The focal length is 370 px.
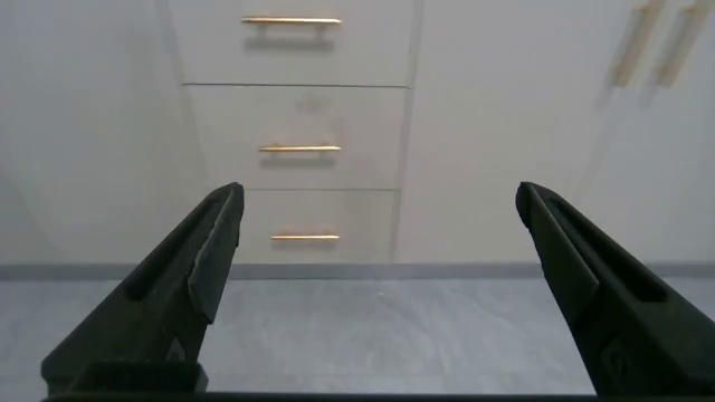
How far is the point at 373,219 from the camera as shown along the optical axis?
869mm

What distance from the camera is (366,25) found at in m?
0.601

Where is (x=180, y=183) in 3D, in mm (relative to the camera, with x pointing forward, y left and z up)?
(779, 379, 35)

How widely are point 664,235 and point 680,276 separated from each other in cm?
23.3

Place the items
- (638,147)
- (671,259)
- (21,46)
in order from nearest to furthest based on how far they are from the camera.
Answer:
1. (21,46)
2. (638,147)
3. (671,259)

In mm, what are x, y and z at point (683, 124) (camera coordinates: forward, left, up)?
(763, -708, 163)

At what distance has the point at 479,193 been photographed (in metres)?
0.844

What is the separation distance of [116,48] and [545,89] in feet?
2.570

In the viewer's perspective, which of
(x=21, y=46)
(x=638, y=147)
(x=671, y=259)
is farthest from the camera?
(x=671, y=259)

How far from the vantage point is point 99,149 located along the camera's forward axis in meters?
0.720

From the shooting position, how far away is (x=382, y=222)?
876mm

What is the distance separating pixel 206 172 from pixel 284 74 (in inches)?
11.01

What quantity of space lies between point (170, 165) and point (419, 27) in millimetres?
561

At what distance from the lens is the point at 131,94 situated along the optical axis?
65.5cm

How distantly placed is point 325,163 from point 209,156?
23.9cm

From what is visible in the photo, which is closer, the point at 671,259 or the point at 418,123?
the point at 418,123

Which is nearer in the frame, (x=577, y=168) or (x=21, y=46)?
(x=21, y=46)

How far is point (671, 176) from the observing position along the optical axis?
0.853 meters

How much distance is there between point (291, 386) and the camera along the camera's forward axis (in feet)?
2.550

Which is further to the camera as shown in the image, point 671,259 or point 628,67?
point 671,259

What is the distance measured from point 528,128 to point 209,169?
0.676 meters

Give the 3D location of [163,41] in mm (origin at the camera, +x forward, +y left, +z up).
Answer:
(602, 322, 267)

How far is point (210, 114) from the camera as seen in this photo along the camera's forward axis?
685mm
